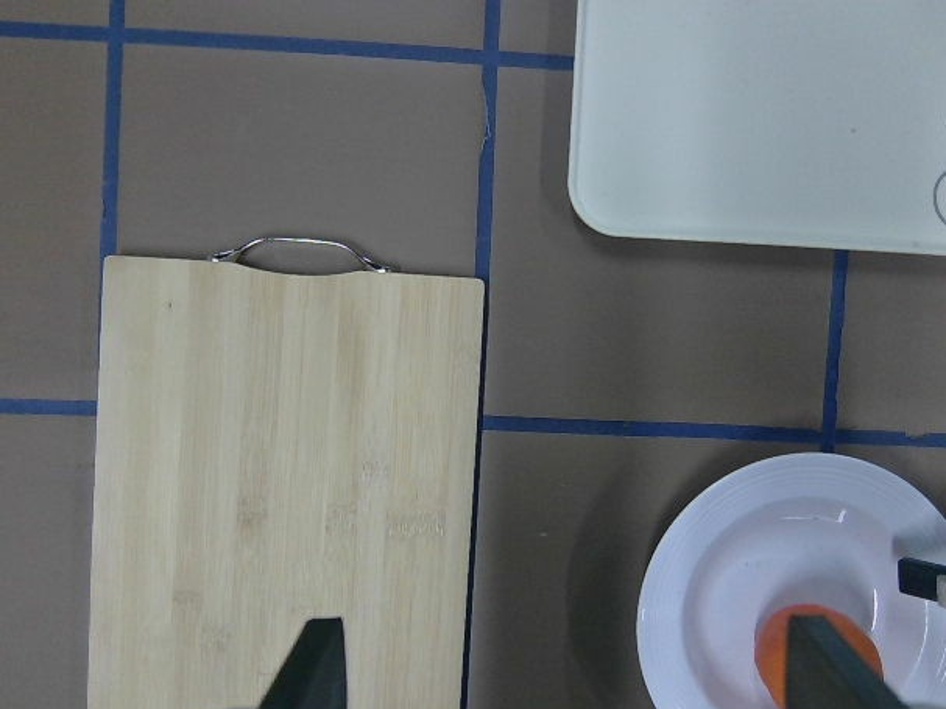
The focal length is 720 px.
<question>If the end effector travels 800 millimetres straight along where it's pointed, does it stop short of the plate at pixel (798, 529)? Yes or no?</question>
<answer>No</answer>
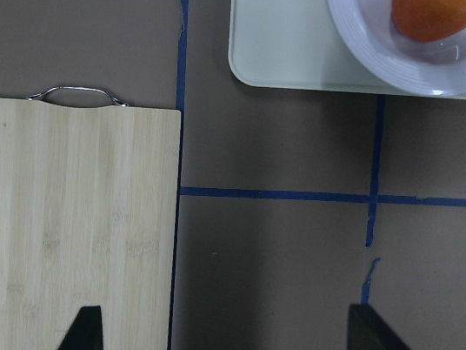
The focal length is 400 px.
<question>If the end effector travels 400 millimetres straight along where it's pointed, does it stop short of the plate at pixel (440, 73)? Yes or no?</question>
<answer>No</answer>
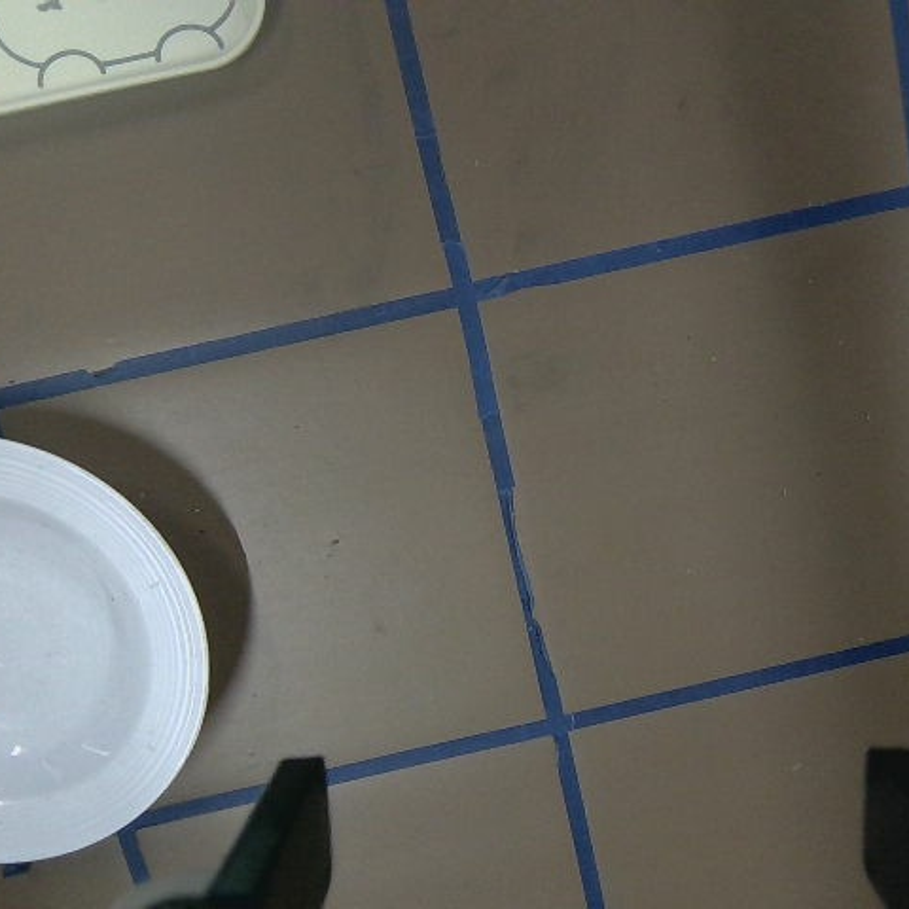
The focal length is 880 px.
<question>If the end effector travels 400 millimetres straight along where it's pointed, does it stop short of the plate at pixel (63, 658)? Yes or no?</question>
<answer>No</answer>
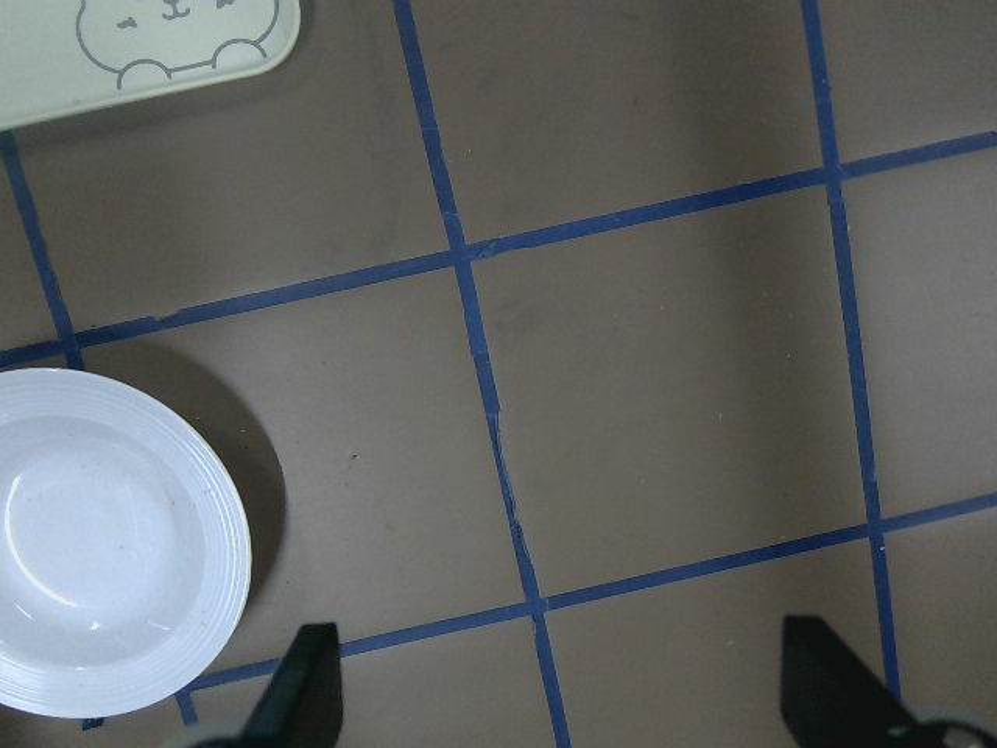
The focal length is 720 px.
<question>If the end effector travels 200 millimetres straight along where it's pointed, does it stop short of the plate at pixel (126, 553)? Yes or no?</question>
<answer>Yes</answer>
